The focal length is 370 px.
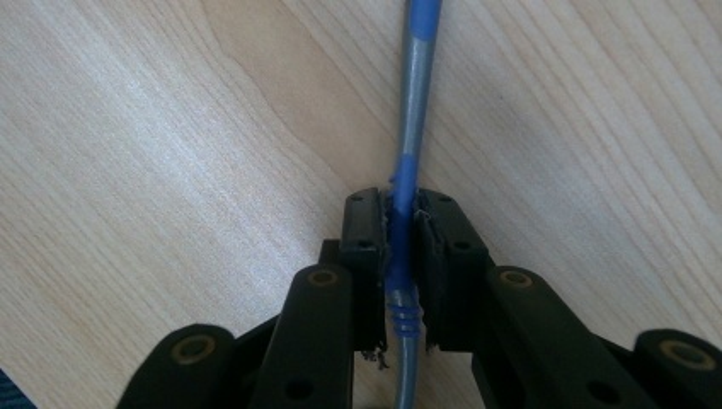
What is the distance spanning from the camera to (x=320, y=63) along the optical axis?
10.8cm

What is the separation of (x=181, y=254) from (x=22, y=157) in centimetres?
5.4

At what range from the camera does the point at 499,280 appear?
0.069 meters

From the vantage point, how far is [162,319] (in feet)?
0.366

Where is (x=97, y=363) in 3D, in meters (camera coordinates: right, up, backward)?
(-0.080, -0.049, -0.112)

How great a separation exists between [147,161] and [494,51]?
10.7cm

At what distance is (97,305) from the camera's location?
111 millimetres

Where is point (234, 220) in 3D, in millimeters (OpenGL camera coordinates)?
(-38, -5, -110)

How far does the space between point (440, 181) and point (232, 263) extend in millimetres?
67

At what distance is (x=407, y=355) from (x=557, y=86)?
0.290 feet

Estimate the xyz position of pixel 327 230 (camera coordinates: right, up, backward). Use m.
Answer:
(-0.010, -0.008, -0.111)

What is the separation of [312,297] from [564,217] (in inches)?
3.36

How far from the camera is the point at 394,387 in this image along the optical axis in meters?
0.107

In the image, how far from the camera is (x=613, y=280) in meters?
0.113

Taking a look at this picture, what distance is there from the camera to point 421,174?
0.362ft

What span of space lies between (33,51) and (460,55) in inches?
4.86

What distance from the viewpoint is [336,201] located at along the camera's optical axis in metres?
0.110

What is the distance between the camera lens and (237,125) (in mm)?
108
